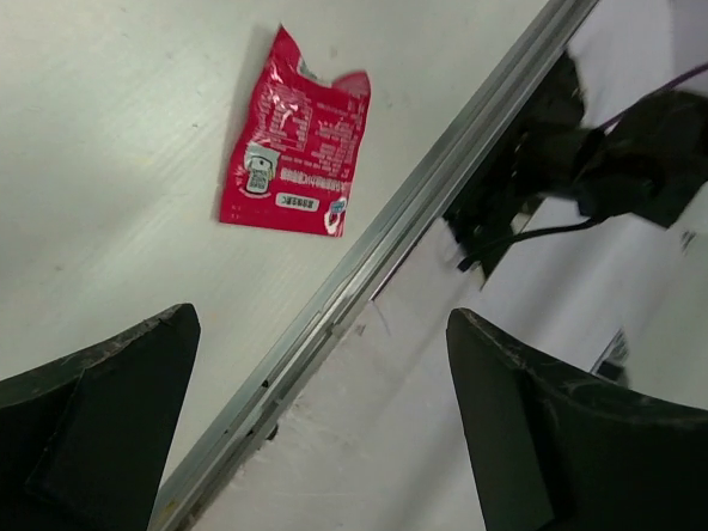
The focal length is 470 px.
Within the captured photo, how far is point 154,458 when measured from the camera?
0.380 ft

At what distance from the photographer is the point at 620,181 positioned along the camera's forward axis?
32.9cm

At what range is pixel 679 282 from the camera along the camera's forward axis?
0.884 meters

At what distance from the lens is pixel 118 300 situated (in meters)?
0.235

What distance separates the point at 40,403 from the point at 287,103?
215 mm

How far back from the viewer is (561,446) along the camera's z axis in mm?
74

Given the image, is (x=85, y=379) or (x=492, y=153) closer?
(x=85, y=379)

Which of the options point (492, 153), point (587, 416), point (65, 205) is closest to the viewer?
point (587, 416)

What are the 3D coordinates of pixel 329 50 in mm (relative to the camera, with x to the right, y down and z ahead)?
(-14, -126, 274)

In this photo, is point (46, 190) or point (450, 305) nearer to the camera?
point (46, 190)

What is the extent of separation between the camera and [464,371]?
13.1 cm

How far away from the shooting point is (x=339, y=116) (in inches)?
10.89

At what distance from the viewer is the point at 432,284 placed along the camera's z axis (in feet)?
1.310

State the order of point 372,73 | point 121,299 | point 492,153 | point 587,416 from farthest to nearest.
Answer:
1. point 492,153
2. point 372,73
3. point 121,299
4. point 587,416

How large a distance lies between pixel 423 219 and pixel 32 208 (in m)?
0.259

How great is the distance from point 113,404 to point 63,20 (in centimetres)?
17.6

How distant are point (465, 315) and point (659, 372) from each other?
2.893 feet

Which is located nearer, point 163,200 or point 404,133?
point 163,200

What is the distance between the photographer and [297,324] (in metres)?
0.317

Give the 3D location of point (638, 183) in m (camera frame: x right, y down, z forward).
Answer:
(0.192, -0.056, 0.322)

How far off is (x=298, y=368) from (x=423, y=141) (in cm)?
18.8

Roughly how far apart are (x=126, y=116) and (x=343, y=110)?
0.395ft

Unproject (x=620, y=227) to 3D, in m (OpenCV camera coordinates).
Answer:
(0.356, -0.050, 0.637)
